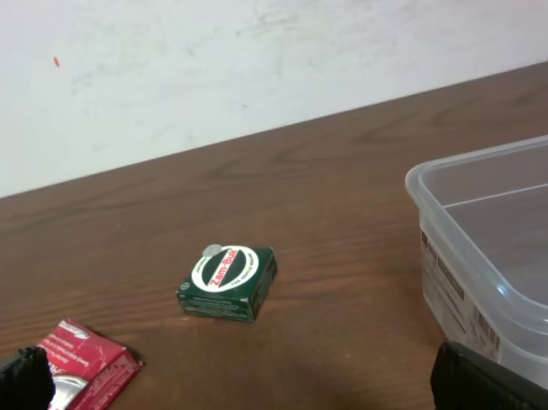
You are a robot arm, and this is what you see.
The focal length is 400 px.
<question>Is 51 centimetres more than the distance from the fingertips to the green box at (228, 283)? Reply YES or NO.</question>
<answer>YES</answer>
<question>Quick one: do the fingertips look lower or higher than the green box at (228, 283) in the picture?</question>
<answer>lower</answer>
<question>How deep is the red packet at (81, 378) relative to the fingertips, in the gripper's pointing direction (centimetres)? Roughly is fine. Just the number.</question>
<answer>12</answer>
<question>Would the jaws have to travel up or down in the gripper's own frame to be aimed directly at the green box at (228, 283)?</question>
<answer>down</answer>
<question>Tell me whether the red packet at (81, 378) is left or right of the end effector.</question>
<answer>left</answer>
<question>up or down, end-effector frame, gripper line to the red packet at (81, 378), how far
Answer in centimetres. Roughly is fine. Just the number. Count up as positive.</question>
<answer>-13</answer>
